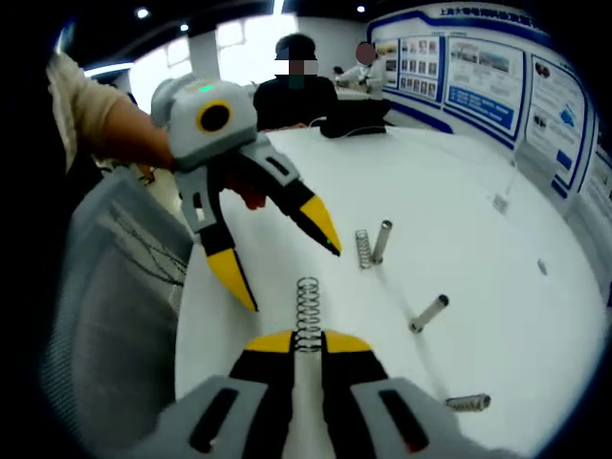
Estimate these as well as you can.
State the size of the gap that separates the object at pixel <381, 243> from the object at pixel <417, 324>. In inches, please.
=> 3.1
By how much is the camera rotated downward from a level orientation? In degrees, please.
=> 44
